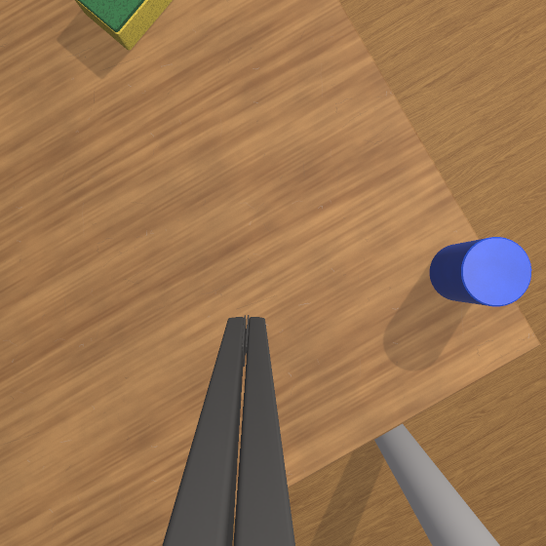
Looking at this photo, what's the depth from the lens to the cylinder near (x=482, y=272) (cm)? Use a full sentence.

The range from the camera to the cylinder near (x=482, y=272) is 35.1 cm.

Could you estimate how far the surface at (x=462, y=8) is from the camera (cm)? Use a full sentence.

The camera sees the surface at (x=462, y=8) at a depth of 134.2 cm.

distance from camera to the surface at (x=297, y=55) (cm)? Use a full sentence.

The depth of the surface at (x=297, y=55) is 43.5 cm.

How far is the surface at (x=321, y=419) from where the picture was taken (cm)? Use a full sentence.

The surface at (x=321, y=419) appears at a camera distance of 43.2 cm.

